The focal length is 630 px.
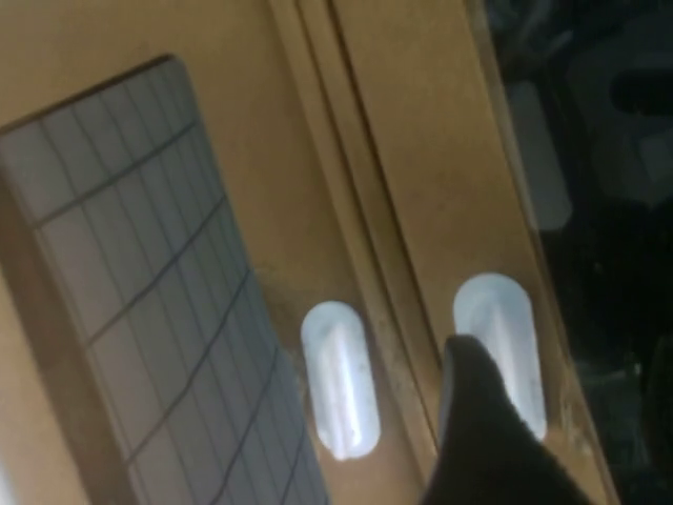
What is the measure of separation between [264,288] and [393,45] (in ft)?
0.217

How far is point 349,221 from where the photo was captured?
150 millimetres

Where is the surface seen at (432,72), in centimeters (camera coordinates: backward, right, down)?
(-13.5, 2.2, -4.0)

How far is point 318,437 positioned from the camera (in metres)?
0.163

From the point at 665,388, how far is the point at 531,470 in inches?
2.39

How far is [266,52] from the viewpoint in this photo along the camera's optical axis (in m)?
0.149

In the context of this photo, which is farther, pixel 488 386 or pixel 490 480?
pixel 488 386

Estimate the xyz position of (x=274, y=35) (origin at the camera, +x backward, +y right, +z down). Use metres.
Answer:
(-0.147, -0.012, -0.052)

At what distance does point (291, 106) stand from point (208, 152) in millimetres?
26

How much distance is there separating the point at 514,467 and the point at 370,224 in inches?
3.37

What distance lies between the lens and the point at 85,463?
0.190 meters

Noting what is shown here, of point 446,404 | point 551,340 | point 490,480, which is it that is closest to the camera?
point 490,480

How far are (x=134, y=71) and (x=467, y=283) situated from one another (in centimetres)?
9.9

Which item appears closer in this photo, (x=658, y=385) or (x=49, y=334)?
(x=658, y=385)

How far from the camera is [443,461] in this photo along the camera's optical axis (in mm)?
71

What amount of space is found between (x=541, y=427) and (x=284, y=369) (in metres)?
0.063

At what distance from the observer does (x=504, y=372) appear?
135mm

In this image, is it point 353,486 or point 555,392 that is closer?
point 555,392

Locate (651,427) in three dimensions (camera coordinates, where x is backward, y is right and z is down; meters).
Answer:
(-0.119, 0.060, 0.031)

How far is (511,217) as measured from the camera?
0.443 feet

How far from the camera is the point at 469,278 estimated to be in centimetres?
14.1

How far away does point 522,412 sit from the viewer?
0.447 ft

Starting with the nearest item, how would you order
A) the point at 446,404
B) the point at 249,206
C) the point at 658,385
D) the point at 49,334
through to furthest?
the point at 446,404 → the point at 658,385 → the point at 249,206 → the point at 49,334
